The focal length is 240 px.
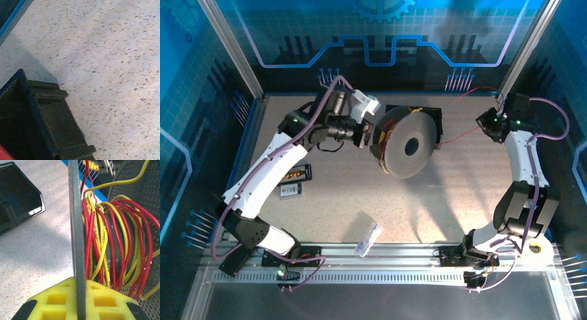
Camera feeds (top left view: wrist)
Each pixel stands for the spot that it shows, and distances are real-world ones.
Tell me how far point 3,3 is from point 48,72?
171 mm

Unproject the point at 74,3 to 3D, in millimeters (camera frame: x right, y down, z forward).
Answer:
(-8, -116, 364)

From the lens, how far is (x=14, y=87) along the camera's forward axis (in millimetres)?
320

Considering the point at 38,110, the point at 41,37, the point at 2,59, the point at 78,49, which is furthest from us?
the point at 2,59

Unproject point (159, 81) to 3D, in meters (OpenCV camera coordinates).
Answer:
(0.093, 0.002, 0.277)

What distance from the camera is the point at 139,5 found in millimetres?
302

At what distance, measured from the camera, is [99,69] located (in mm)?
326

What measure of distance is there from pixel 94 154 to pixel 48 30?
209mm

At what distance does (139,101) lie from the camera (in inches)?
11.36

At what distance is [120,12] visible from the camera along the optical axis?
0.317 metres

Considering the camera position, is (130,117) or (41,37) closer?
(130,117)

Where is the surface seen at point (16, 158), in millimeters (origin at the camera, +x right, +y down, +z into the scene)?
(-98, 120, 355)

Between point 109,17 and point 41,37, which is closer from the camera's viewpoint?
point 109,17

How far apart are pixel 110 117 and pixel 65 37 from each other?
0.143 meters

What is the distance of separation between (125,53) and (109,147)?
123mm

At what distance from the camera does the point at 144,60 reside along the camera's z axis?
0.291 meters

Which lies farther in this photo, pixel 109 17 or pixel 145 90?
pixel 109 17

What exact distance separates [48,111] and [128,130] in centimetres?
10.6

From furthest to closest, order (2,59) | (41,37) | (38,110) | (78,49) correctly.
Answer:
(2,59) > (41,37) > (78,49) > (38,110)

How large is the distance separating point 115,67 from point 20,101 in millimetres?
153

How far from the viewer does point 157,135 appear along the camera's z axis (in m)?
0.272

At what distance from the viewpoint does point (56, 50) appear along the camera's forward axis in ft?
1.234

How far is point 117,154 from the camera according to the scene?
298 millimetres
